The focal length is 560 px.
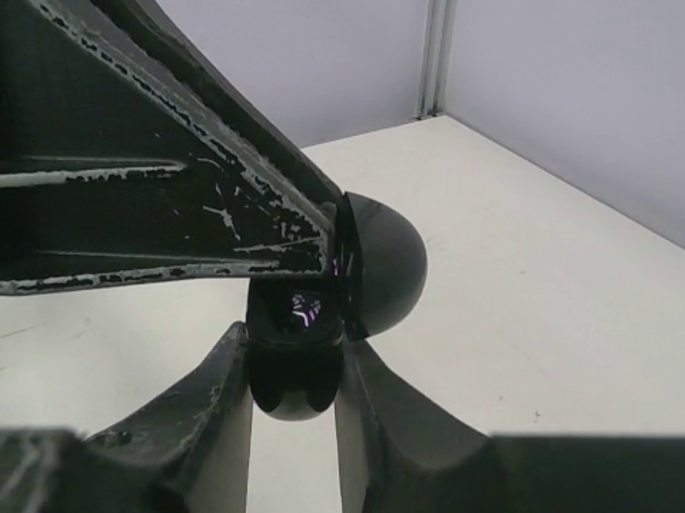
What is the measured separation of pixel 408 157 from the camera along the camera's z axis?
760mm

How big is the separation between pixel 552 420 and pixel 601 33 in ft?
1.496

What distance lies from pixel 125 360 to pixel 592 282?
0.442 meters

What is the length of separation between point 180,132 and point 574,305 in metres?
0.492

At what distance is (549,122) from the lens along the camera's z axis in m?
0.743

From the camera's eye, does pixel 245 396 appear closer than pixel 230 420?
No

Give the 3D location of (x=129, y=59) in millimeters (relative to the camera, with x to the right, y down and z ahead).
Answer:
(-39, -36, 100)

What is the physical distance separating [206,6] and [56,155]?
0.664 meters

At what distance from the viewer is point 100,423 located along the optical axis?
401 millimetres

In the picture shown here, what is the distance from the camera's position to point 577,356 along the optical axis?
476 millimetres

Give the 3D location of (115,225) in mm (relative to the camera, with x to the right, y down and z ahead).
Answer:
(-48, -7, 115)

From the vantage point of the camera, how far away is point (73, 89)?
0.333ft

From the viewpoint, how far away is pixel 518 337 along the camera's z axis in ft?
1.611

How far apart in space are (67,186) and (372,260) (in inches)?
2.52

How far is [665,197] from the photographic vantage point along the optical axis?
0.632 m

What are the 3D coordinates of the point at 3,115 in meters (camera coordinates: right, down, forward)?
(-0.065, -0.027, 0.103)

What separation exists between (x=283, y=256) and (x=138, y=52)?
49mm

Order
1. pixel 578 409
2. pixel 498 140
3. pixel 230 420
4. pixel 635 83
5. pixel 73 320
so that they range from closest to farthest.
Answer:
pixel 230 420
pixel 578 409
pixel 73 320
pixel 635 83
pixel 498 140

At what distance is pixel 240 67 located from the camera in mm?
757

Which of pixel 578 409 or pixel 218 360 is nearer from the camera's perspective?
pixel 218 360

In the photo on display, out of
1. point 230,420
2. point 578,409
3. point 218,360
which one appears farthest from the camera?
point 578,409

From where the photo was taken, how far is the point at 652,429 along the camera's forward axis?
0.420m

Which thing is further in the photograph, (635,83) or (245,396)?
(635,83)
